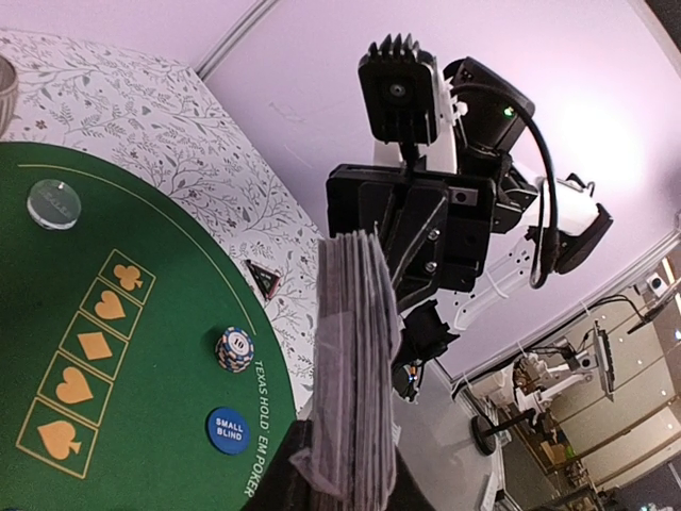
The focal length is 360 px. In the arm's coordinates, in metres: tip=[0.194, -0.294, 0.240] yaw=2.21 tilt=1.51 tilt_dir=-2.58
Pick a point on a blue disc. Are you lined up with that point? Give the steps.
Blue disc: pixel (228, 428)
Going straight down, the gripper lands at: (99, 509)
Gap right in the image ≈ 0.088 m
Gap up in the image ≈ 0.124 m
Image right, in the arm's axes = (cos(yaw), sin(yaw)) = (cos(2.21), sin(2.21)) = (-0.597, 0.803)
Image up, in the arm's axes = (-sin(yaw), cos(yaw)) = (-0.803, -0.597)
Move = gap right × image right + gap up × image up = 0.088 × (-0.597, 0.803) + 0.124 × (-0.803, -0.597) = (-0.152, -0.003) m
Goal = tip + move = (0.194, -0.294) + (-0.152, -0.003) = (0.042, -0.297) m
Length of the move = √((-0.152)² + (-0.003)²) = 0.152 m
Lined up (within 0.02 m)? 0.152 ≥ 0.02, so no
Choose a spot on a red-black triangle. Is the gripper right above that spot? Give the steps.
Red-black triangle: pixel (266, 279)
Going straight down, the gripper lands at: (99, 509)
Gap right in the image ≈ 0.086 m
Gap up in the image ≈ 0.366 m
Image right, in the arm's axes = (cos(yaw), sin(yaw)) = (cos(2.21), sin(2.21)) = (-0.597, 0.803)
Image up, in the arm's axes = (-sin(yaw), cos(yaw)) = (-0.803, -0.597)
Move = gap right × image right + gap up × image up = 0.086 × (-0.597, 0.803) + 0.366 × (-0.803, -0.597) = (-0.345, -0.149) m
Goal = tip + move = (0.194, -0.294) + (-0.345, -0.149) = (-0.151, -0.443) m
Length of the move = √((-0.345)² + (-0.149)²) = 0.376 m
Lined up (within 0.02 m)? 0.376 ≥ 0.02, so no
